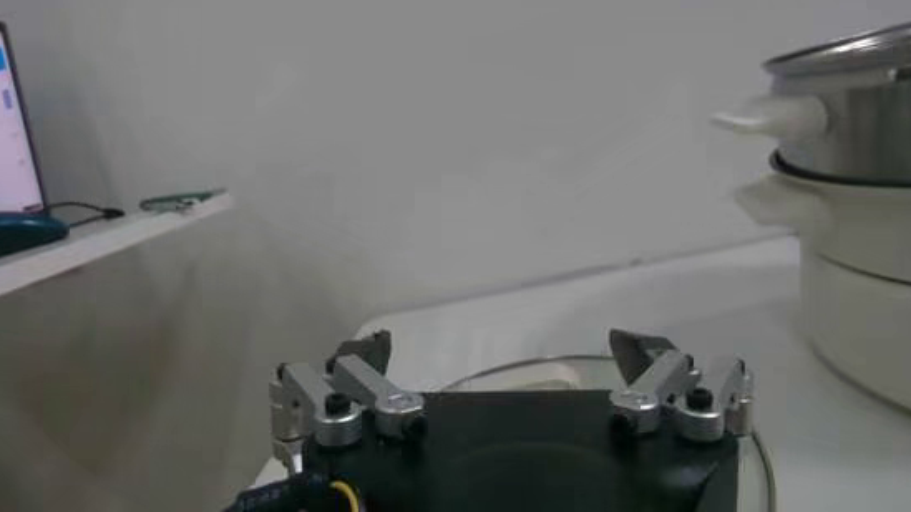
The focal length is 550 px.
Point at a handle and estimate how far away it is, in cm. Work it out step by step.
Location: (790, 118)
Endpoints: (712, 118), (827, 118)
Apparent size = 827 - 712 = 115 px
Physical size ~ 7.2 cm
Depth = focal length * physical size / apparent size = 550 * 7.2 / 115 = 34.4 cm
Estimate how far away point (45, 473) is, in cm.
86.6
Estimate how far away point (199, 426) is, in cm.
81.5
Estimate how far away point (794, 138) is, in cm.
33.8
